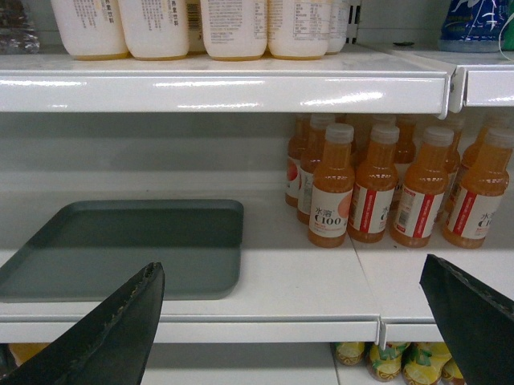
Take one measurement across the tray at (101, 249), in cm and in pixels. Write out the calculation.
Physical size ≈ 34.2 cm
Edges: (18, 251), (239, 248)
Apparent size = √((239 - 18)² + (251 - 248)²) = 221 px
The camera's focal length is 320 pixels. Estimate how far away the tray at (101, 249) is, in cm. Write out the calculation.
Depth = focal length × physical size / apparent size = 320 × 34.2 / 221 = 49.5 cm
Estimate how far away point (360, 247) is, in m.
0.527
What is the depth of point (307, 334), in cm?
40.1
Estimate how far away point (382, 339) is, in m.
0.402
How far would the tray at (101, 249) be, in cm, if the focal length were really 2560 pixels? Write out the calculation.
Depth = focal length × physical size / apparent size = 2560 × 34.2 / 221 = 396.2 cm
